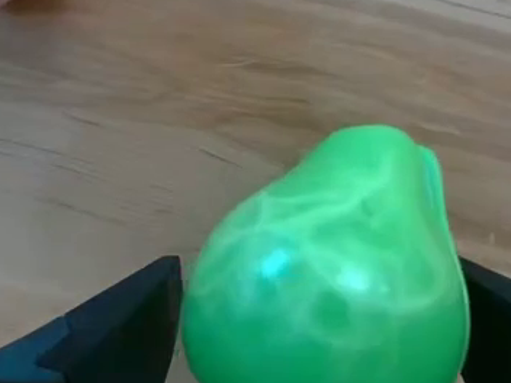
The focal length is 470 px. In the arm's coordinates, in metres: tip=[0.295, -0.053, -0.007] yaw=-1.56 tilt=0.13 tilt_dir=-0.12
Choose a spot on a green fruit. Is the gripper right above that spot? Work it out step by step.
Green fruit: at (333, 296)
Where the gripper would land: (313, 276)
Gap right in the image: about -0.001 m
Gap up in the image: about 0.012 m (as if seen from straight overhead; perspective puts the point's pixel below the landing spot)
Image right, in the arm's axes = (cos(yaw), sin(yaw)) = (cos(-1.56), sin(-1.56)) = (0.011, -1.000)
Image up, in the arm's axes = (-sin(yaw), cos(yaw)) = (1.000, 0.011)
Move = gap right * image right + gap up * image up = -0.001 * (0.011, -1.000) + 0.012 * (1.000, 0.011) = (0.012, 0.001) m
Goal = tip + move = (0.295, -0.053) + (0.012, 0.001) = (0.307, -0.052) m
Length of the move = sqrt(0.012^2 + 0.001^2) = 0.012 m
Lined up (within 0.02 m)? 0.012 < 0.02, so yes
